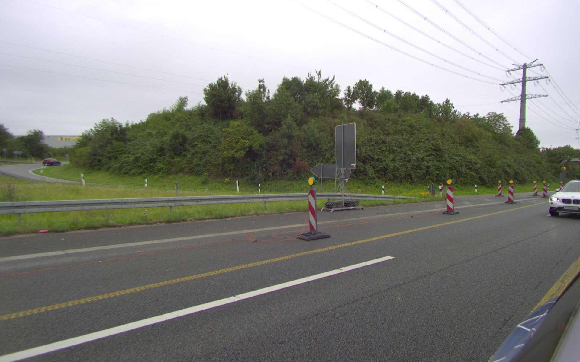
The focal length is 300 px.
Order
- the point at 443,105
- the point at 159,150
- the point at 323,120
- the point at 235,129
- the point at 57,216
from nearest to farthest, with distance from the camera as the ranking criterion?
the point at 57,216 → the point at 235,129 → the point at 159,150 → the point at 323,120 → the point at 443,105

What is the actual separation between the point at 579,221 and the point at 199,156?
32.2m

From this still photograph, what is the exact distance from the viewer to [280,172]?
110 ft

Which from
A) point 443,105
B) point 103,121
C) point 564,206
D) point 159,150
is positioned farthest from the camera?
point 443,105

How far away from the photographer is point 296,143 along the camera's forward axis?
119ft

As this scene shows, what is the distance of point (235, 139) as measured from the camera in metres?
32.7

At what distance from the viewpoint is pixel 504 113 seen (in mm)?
68673

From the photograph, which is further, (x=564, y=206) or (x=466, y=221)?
(x=564, y=206)

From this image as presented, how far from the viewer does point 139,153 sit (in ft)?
124

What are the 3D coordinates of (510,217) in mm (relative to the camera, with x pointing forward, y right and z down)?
(11679, 8735, 1503)

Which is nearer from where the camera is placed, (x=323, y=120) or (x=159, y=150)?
(x=159, y=150)

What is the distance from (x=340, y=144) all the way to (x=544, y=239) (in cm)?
842

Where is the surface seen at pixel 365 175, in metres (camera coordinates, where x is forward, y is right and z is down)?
(34.18, 9.08, -0.27)

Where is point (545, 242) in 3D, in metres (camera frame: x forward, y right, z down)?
(7.06, 6.09, 1.47)

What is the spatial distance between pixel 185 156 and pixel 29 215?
2797 cm

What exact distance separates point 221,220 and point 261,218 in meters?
1.42

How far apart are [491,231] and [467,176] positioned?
36517 mm

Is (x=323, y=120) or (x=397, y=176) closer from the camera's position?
(x=397, y=176)

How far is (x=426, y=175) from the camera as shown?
36.9m

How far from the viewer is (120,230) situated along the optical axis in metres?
8.20

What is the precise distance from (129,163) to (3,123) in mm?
60353

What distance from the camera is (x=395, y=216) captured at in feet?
38.1

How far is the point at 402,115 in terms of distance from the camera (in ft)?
170
